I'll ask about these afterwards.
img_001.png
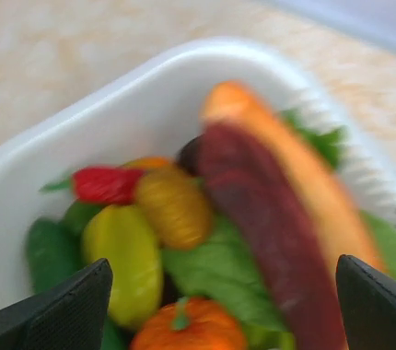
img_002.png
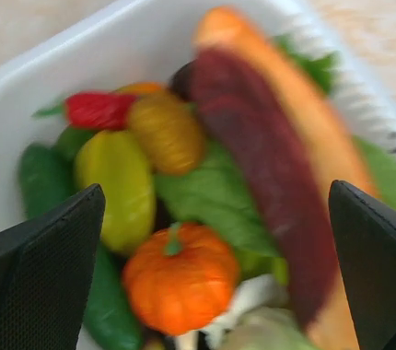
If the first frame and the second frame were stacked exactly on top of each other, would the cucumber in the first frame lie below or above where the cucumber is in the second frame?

below

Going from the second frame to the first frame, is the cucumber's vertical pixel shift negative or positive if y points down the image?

positive

